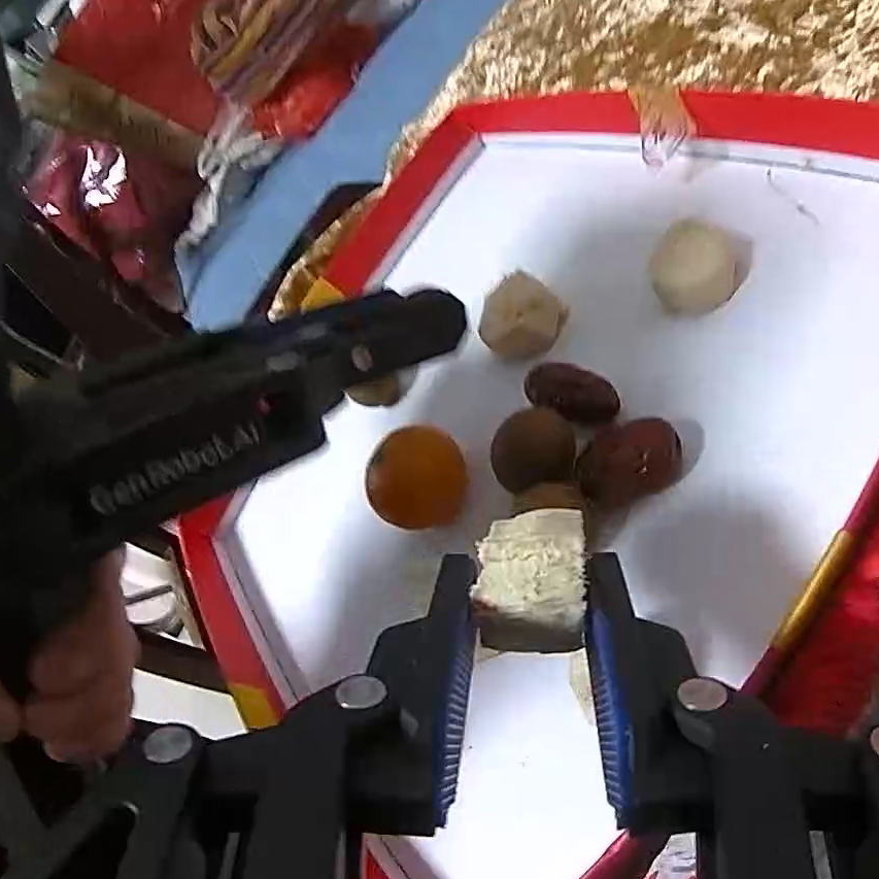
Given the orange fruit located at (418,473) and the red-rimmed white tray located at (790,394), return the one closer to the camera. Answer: red-rimmed white tray
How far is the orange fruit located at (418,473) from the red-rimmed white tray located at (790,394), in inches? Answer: 4.2
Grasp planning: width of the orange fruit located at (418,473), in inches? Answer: 1.2
